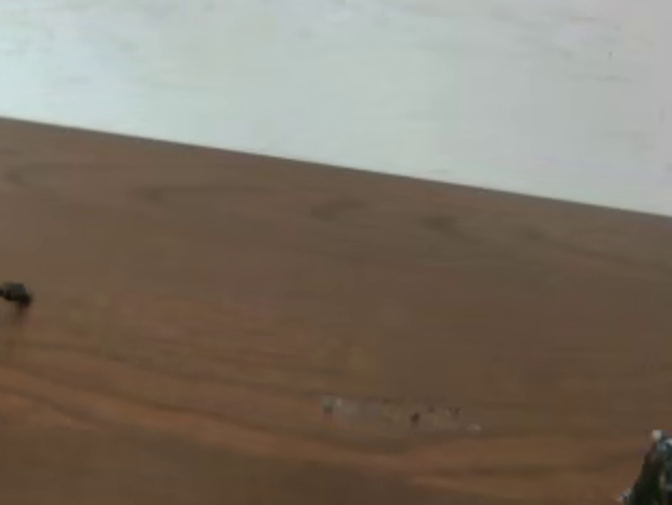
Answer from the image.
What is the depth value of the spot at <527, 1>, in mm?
555

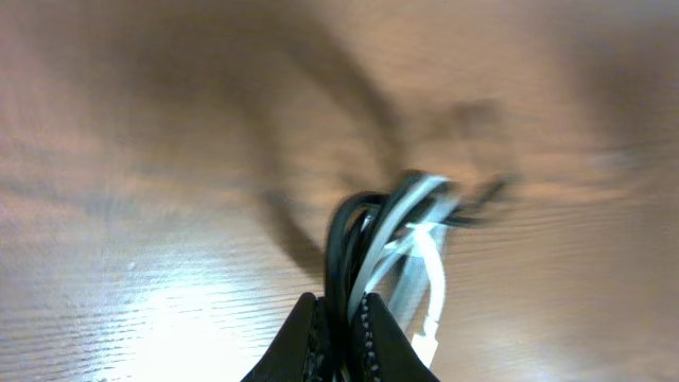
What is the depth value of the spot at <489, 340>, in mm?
270

